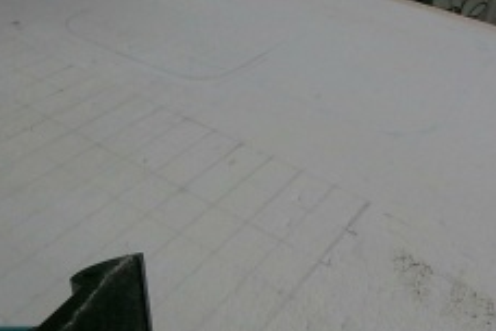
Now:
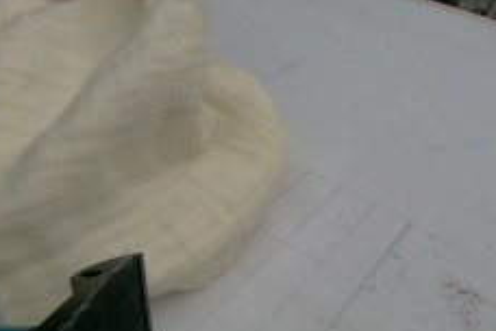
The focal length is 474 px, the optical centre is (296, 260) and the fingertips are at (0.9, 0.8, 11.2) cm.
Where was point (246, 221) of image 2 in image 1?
[210, 204]
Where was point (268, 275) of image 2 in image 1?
[230, 252]
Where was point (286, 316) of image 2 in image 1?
[246, 289]
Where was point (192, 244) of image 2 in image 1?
[158, 226]
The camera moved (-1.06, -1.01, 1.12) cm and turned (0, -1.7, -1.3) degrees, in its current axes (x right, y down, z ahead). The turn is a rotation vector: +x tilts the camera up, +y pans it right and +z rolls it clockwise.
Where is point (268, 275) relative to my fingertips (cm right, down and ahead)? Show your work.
Same point in image 1: (230, 252)
Lens distortion: small
Corrected for the turn = (230, 252) rotated by (0, 1.7, 1.3) degrees = (244, 251)
Parallax in x = 244 - 268 = -24 px
Pixels from centre = 244 - 296 = -52 px
Depth = (focal length * move right - pixels from centre * move ahead) / parallax = (474 * (-1.06) - (-52) * 1.12) / (-24) = (-502.44 - (-58.24)) / (-24) = -444.2 / (-24) = 18.5 cm
Right of the camera = (x - centre x) * depth / focal length = (268 - 296) * 18.5 / 474 = -1.1 cm
Down from the camera = (y - centre y) * depth / focal length = (275 - 260) * 18.5 / 474 = 0.6 cm
Offset = (right, down, depth) - fingertips = (-1.1, 0.6, 18.5) - (0.9, 0.8, 11.2) = (-2.0, -0.2, 7.3) cm
Between the fingers? no
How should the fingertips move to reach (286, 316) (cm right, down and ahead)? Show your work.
Same point in image 1: (246, 289)
Lens distortion: small
Corrected for the turn = (246, 289) rotated by (0, 1.7, 1.3) degrees = (260, 288)
Parallax in y = 288 - 316 = -28 px
Pixels from centre = 288 - 260 = 28 px
Depth = (focal length * move down - pixels from centre * move ahead) / parallax = (474 * (-1.01) - 28 * 1.12) / (-28) = (-478.74 - 31.36) / (-28) = -510.1 / (-28) = 18.2 cm
Right of the camera = (x - centre x) * depth / focal length = (286 - 296) * 18.2 / 474 = -0.4 cm
Down from the camera = (y - centre y) * depth / focal length = (316 - 260) * 18.2 / 474 = 2.2 cm
Offset = (right, down, depth) - fingertips = (-0.4, 2.2, 18.2) - (0.9, 0.8, 11.2) = (-1.3, 1.4, 7.0) cm
Between the fingers? no
